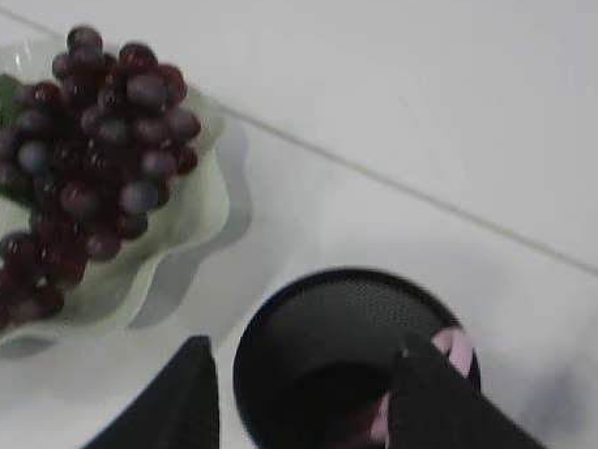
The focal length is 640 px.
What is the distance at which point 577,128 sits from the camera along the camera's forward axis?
40.9 cm

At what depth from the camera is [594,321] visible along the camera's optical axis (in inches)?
13.02

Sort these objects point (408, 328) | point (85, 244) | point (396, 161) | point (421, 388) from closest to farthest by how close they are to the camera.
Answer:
point (421, 388) < point (408, 328) < point (85, 244) < point (396, 161)

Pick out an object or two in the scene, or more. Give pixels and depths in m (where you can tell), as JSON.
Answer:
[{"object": "black mesh pen holder", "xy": [350, 381]}, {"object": "pink glue stick", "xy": [451, 347]}, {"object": "grapes", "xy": [82, 171], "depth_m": 0.306}, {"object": "plate", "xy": [182, 236]}]

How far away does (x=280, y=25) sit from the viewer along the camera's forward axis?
0.49m

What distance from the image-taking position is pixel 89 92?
338 millimetres

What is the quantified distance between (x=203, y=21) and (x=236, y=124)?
11.5cm

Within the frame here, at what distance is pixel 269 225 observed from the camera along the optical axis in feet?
1.24

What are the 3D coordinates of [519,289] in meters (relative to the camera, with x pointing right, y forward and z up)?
(0.118, 0.344, -0.035)

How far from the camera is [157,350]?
1.094 feet

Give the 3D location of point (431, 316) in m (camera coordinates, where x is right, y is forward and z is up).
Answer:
(0.048, 0.234, -0.034)

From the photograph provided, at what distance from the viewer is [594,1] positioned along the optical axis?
19.08 inches

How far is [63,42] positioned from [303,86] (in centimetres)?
15.6

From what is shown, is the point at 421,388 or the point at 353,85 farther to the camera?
the point at 353,85

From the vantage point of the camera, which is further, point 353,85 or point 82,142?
point 353,85

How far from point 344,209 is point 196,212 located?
0.295 ft

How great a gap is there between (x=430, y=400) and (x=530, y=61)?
41.0 cm

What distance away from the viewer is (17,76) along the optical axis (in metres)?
0.39
